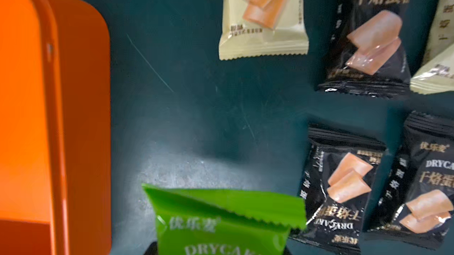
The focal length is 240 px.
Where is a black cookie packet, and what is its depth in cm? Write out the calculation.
Pixel: (441, 152)
Edge pixels: (408, 242), (451, 119)
Apparent size = √((451 − 408)² + (242 − 119)²) = 130 px
Physical size ≈ 8.7 cm
Distance from the camera = focal length × physical size / apparent size = 240 × 8.7 / 130 = 16.1 cm
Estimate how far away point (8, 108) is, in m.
0.168
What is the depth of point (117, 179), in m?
0.181
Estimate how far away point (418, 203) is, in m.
0.161
